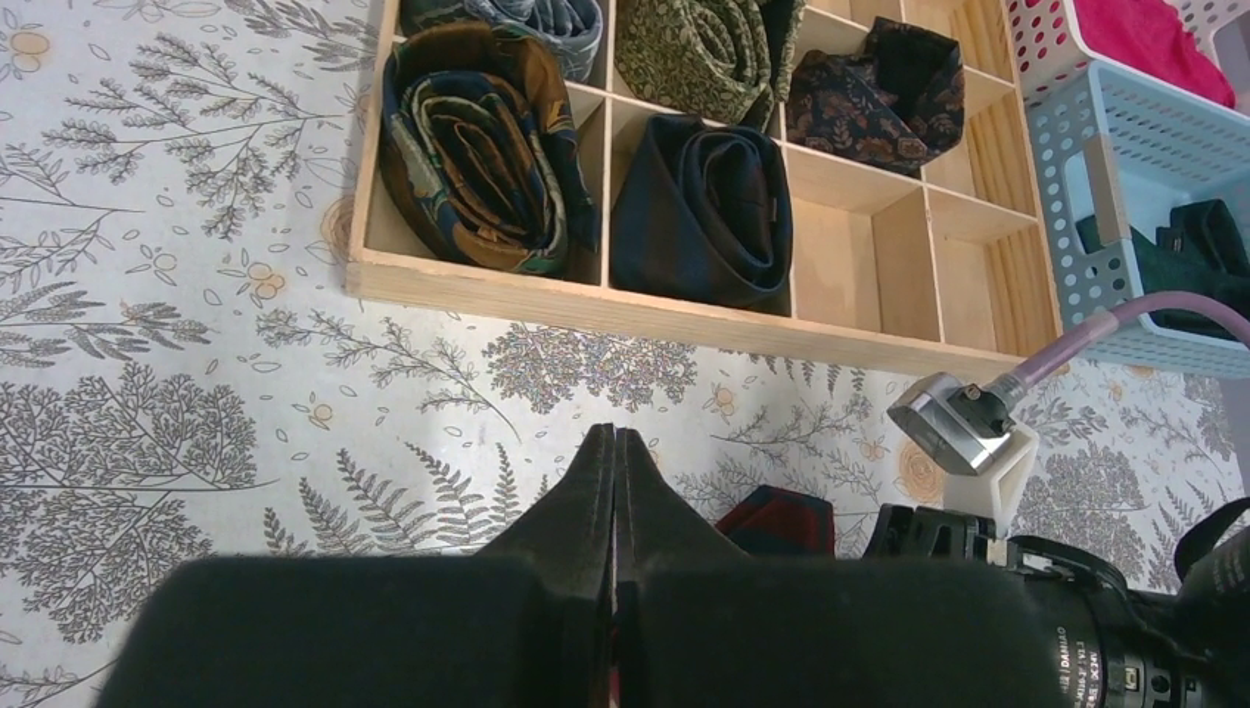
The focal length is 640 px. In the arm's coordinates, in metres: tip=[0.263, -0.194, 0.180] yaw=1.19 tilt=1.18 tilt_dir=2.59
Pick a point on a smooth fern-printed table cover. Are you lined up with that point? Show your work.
Smooth fern-printed table cover: at (249, 413)
Where the gripper would land if lowered vertically: (487, 490)
Error right in the image ≈ -0.106 m
Error up in the image ≈ 0.030 m
Image right, in the arm's axes = (cos(yaw), sin(yaw)) = (cos(1.19), sin(1.19)) = (0.372, 0.928)
Image up, in the arm's axes = (-sin(yaw), cos(yaw)) = (-0.928, 0.372)
Move = error right × image right + error up × image up = -0.106 × (0.372, 0.928) + 0.030 × (-0.928, 0.372) = (-0.067, -0.087) m
Target = tip + move = (0.263, -0.194) + (-0.067, -0.087) = (0.196, -0.281) m
Distance to move = √((-0.067)² + (-0.087)²) = 0.110 m
Lined up (within 0.02 m)? 0.110 ≥ 0.02, so no
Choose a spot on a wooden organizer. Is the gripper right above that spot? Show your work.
Wooden organizer: at (917, 298)
Where the gripper would land if lowered vertically: (487, 490)
Error right in the image ≈ 0.256 m
Error up in the image ≈ 0.124 m
Image right, in the arm's axes = (cos(yaw), sin(yaw)) = (cos(1.19), sin(1.19)) = (0.372, 0.928)
Image up, in the arm's axes = (-sin(yaw), cos(yaw)) = (-0.928, 0.372)
Move = error right × image right + error up × image up = 0.256 × (0.372, 0.928) + 0.124 × (-0.928, 0.372) = (-0.020, 0.284) m
Target = tip + move = (0.263, -0.194) + (-0.020, 0.284) = (0.243, 0.090) m
Distance to move = √((-0.020)² + 0.284²) = 0.285 m
Lined up (within 0.02 m)? 0.285 ≥ 0.02, so no
